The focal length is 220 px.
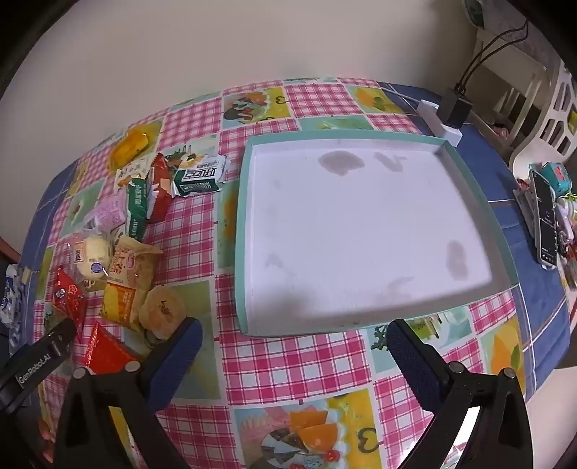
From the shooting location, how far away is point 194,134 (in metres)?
0.318

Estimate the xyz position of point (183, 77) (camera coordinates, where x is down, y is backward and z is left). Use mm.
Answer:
(-377, -318, 234)

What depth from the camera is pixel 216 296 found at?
20.0 centimetres

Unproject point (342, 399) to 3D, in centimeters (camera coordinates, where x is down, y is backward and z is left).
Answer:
(12.1, -15.3, -4.2)

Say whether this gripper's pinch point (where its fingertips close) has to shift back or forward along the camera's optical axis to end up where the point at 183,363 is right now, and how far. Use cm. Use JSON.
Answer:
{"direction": "back", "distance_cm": 5.3}

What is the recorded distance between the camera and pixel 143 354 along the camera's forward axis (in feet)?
0.571

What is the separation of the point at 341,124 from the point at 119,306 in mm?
385

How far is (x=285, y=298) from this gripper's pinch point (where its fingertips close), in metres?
0.065

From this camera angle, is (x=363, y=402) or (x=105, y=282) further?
(x=105, y=282)

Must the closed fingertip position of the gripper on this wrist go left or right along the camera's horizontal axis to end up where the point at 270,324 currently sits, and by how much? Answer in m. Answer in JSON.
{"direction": "left", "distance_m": 0.020}

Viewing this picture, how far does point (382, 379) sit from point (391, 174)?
0.235m

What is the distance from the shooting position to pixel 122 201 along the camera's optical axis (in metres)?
0.237

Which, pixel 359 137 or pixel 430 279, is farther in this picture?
pixel 359 137

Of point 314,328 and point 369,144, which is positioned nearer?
point 314,328

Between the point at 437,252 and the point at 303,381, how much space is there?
0.607ft

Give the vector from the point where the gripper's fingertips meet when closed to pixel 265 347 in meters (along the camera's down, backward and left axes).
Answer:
(0.044, -0.048, 0.024)

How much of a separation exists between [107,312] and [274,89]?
45.6 centimetres

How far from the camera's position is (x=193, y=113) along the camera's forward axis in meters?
0.341

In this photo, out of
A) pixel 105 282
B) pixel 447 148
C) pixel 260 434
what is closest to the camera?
pixel 260 434

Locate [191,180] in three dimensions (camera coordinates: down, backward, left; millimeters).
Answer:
(-85, -230, 117)

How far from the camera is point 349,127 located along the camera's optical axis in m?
0.301

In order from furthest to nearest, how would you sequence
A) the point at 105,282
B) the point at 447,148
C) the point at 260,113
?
the point at 260,113 → the point at 447,148 → the point at 105,282

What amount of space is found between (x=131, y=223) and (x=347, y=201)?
248mm

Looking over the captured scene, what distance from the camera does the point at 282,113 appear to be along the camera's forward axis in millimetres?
324

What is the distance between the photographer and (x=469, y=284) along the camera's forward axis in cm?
18.3

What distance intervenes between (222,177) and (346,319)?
203 millimetres

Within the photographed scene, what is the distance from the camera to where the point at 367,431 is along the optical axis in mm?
136
